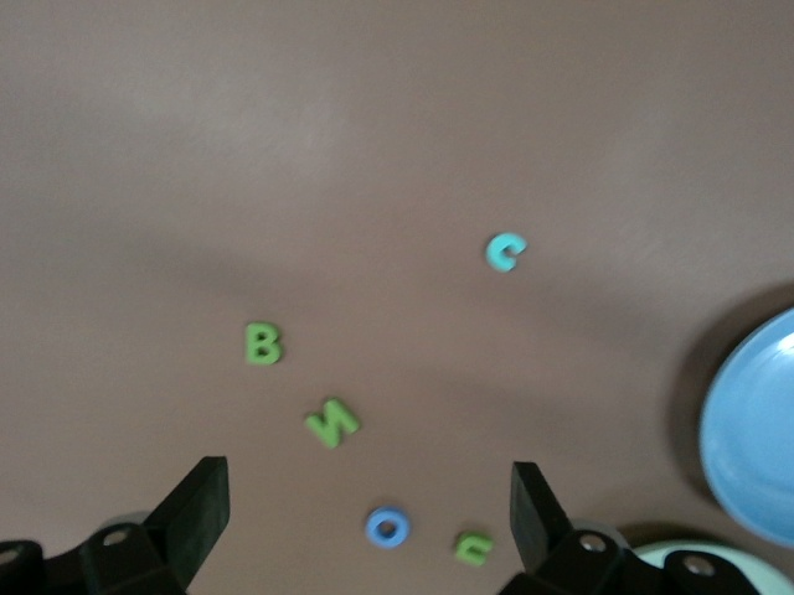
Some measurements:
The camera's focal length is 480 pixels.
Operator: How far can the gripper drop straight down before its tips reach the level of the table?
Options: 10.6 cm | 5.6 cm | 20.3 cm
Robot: 20.3 cm
